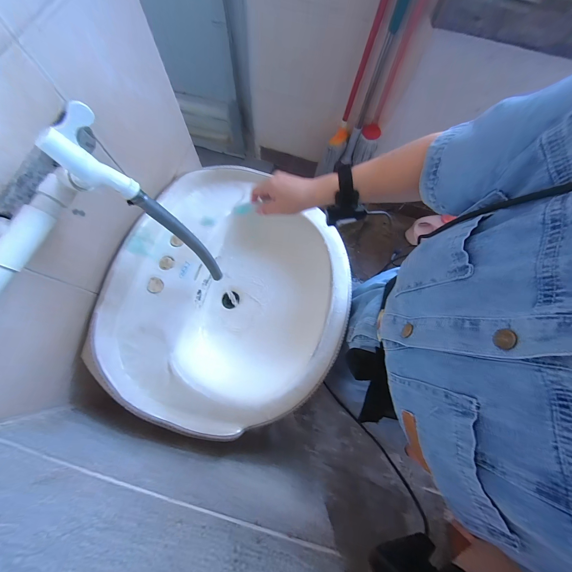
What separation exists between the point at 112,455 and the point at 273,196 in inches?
18.31

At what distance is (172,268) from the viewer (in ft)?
1.654

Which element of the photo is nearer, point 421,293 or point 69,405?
point 421,293

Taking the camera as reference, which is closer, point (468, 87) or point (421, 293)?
point (421, 293)

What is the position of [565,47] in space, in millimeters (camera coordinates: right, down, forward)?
(745, -635, 653)

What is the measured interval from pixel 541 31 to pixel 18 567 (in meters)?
1.285

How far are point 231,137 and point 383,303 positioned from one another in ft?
4.348

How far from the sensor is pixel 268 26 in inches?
34.26

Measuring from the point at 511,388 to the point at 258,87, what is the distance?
137.4cm

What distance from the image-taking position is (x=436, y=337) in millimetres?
213

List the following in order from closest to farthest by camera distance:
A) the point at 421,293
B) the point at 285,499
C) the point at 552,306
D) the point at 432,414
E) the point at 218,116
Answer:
the point at 552,306 < the point at 432,414 < the point at 421,293 < the point at 285,499 < the point at 218,116

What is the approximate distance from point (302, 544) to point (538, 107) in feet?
1.635

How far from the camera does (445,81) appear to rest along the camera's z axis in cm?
83.7

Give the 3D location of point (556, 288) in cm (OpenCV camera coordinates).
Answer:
(17.5, 0.2, 15.8)

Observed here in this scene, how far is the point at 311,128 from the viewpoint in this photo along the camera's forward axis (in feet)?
4.296

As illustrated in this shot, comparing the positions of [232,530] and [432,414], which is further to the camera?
[232,530]

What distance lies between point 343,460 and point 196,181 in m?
1.260

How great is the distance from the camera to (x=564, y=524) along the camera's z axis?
0.465 ft

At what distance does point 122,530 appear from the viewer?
24.4 cm

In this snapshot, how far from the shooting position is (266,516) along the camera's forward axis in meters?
0.325

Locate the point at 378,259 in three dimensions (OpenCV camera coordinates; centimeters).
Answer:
(53.5, -15.6, 142.3)

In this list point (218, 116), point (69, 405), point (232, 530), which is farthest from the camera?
point (218, 116)

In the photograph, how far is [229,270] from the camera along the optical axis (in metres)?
0.632
